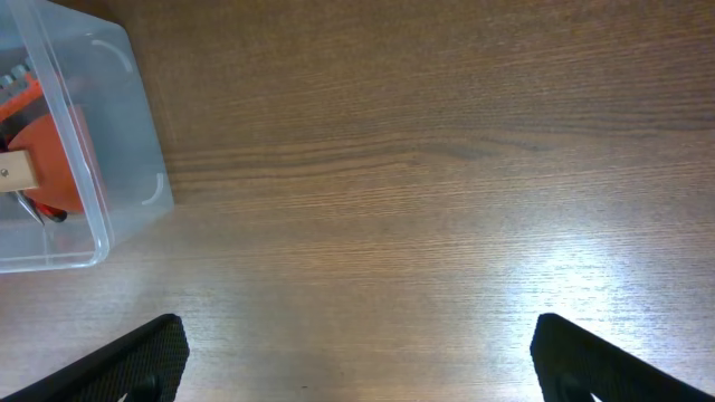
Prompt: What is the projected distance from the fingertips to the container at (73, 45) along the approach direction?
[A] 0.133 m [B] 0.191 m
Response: B

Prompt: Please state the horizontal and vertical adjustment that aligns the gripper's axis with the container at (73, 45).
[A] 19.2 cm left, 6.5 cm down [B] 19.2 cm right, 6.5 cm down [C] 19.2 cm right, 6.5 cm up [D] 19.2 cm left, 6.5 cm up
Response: D

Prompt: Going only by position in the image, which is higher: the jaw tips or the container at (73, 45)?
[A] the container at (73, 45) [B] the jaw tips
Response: A

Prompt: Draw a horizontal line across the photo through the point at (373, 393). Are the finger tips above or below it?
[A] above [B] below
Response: A

